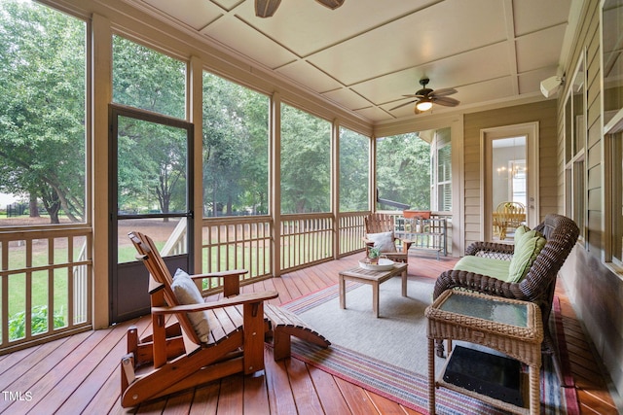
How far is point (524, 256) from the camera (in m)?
1.959
